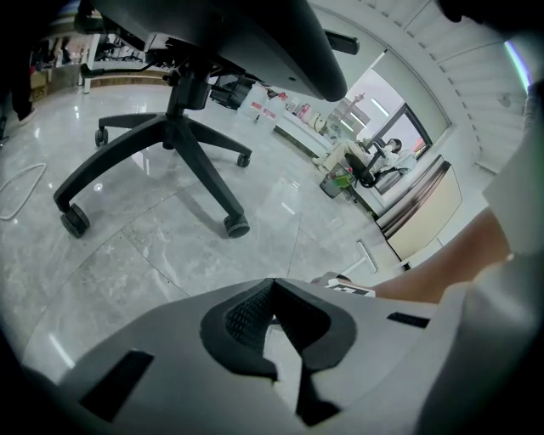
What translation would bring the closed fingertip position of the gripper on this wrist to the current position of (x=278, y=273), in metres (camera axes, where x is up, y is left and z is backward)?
(-0.112, -0.010, -0.245)

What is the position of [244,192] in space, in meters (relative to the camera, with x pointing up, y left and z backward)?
(0.097, 0.112, -0.505)

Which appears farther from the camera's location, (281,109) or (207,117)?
(281,109)

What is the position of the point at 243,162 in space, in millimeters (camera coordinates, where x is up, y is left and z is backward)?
(263, 140, -593)

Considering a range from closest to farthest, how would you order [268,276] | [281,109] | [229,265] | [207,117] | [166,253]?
[166,253] → [229,265] → [268,276] → [207,117] → [281,109]

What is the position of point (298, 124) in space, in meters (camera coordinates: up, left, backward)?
(1.503, -0.433, -1.810)

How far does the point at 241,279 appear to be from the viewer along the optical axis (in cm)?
28.6

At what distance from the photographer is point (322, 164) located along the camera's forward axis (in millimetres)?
1696

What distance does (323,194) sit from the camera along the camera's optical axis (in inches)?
42.65

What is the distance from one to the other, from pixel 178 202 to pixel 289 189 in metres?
0.58

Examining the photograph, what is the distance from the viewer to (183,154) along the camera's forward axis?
0.878 ft

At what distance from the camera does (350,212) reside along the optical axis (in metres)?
1.27

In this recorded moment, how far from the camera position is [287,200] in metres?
0.66

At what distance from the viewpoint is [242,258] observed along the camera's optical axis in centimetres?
32.4

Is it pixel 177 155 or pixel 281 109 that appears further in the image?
pixel 281 109

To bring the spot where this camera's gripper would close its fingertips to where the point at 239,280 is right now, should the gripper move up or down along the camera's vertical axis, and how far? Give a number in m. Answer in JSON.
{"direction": "down", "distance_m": 0.101}

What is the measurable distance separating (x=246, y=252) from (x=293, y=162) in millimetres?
1113

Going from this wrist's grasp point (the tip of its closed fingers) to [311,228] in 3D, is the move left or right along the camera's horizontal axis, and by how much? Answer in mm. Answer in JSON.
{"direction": "right", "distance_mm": 185}

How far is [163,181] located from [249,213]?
302mm

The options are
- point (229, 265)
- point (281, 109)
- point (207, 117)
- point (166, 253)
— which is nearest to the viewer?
point (166, 253)

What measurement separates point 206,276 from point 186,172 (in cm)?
35.8

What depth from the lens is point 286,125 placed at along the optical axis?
1869 mm

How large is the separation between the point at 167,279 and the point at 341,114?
2.75m

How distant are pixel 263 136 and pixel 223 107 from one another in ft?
2.85

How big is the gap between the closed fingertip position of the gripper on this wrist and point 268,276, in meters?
0.25

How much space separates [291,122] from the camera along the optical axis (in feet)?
5.99

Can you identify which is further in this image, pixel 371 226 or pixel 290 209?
pixel 371 226
